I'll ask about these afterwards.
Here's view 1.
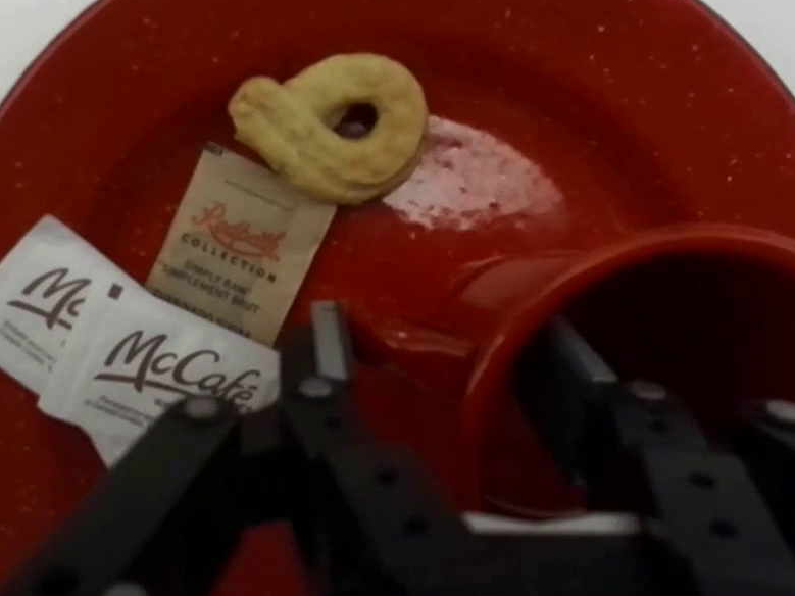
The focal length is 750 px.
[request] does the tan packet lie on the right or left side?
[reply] Left.
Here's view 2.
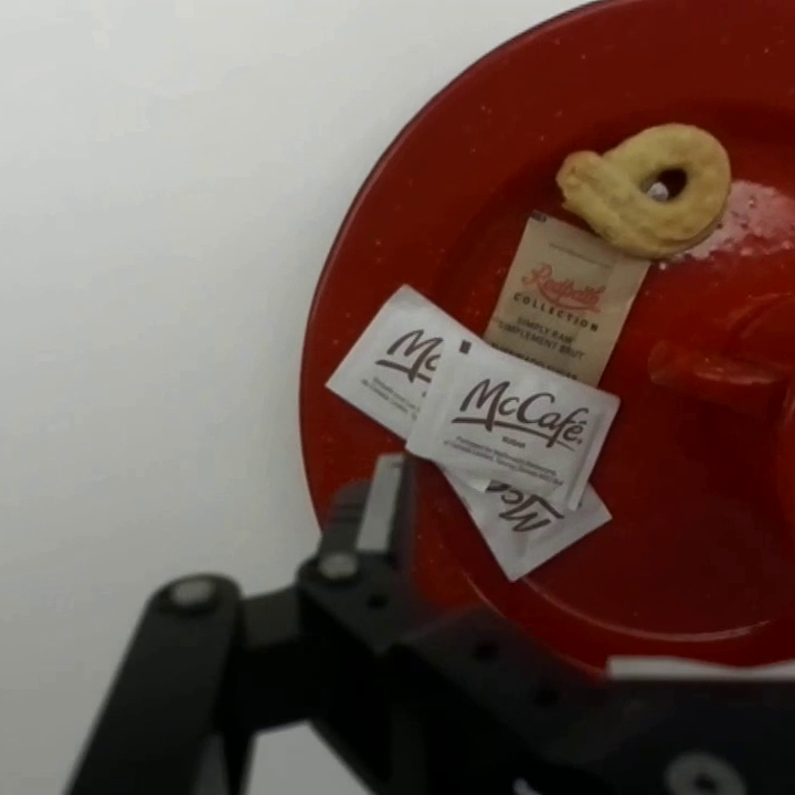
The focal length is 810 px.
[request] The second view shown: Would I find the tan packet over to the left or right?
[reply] Right.
